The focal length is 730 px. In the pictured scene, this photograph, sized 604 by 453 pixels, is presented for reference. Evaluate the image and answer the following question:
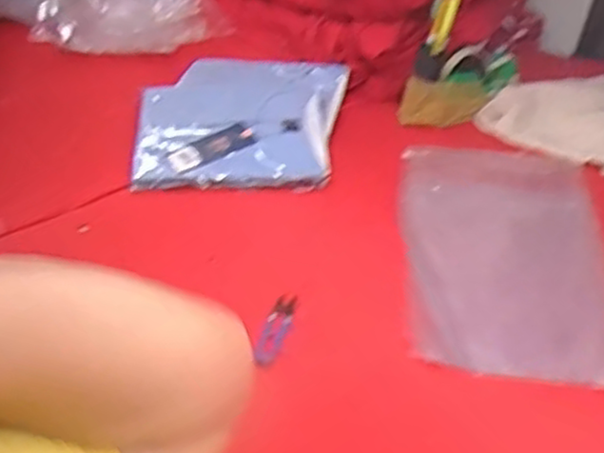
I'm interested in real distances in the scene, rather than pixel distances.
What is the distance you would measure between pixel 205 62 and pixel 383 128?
0.328m

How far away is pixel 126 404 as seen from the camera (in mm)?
273

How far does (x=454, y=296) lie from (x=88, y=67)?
0.701 metres

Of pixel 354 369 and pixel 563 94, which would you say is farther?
pixel 563 94

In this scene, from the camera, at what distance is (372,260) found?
0.851 m

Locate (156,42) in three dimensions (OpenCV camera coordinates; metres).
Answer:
(-0.247, -0.312, 1.235)

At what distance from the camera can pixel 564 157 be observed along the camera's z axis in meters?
1.039

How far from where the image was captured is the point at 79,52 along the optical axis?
1.188 metres

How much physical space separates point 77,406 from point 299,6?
3.461ft

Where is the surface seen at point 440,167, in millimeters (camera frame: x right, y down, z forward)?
(192, -81, 1017)

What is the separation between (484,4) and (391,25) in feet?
0.620

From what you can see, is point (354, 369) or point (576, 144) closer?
point (354, 369)

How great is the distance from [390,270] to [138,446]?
0.578 metres

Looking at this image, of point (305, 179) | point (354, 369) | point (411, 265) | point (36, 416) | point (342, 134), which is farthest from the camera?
point (342, 134)

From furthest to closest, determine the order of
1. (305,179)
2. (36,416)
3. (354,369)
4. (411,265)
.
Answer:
(305,179) → (411,265) → (354,369) → (36,416)

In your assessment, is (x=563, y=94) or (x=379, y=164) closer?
(x=379, y=164)

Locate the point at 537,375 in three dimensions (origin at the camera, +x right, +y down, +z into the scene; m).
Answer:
(0.237, 0.150, 0.743)

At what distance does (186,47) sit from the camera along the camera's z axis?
124.4 cm

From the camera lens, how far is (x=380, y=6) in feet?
3.663

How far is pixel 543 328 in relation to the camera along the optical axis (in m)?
0.783

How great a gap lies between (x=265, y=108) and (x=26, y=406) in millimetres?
835

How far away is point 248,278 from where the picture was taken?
0.831 meters

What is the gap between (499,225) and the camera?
91.1 cm
